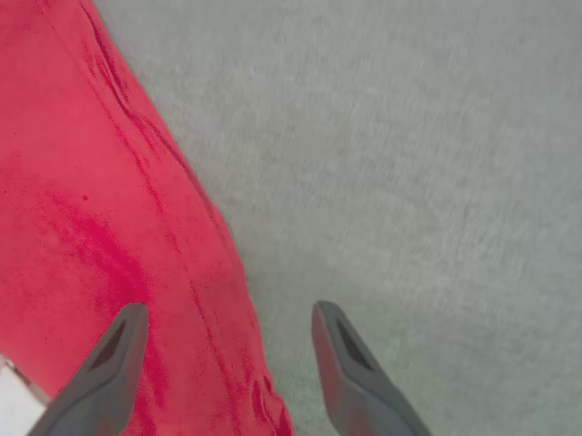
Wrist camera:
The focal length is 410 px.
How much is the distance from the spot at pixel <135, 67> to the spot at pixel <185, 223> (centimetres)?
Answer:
around 8.8cm
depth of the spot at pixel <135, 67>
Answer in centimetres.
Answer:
around 19.2cm
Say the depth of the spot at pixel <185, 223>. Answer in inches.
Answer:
around 6.3in
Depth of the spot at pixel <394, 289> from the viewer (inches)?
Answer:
around 7.1in
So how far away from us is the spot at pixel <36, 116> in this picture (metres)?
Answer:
around 0.167m
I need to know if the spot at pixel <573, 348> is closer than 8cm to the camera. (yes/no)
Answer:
no
